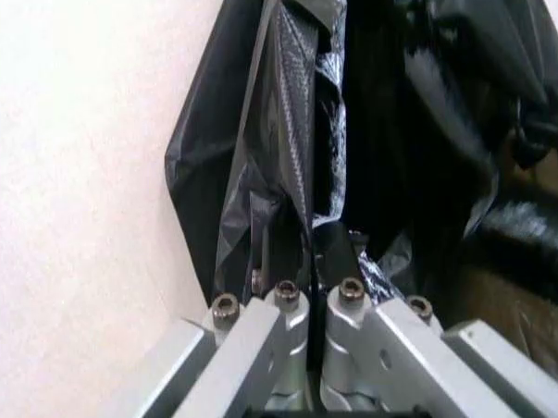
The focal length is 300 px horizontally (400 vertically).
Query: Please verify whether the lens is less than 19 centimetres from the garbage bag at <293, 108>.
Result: yep
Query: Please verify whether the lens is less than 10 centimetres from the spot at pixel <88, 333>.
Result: nope
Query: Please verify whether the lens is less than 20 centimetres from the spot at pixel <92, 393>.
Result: nope
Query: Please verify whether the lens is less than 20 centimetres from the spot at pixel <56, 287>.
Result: nope
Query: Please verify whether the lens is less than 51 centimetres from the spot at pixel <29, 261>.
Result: yep
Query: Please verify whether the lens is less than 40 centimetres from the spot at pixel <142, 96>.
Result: yep
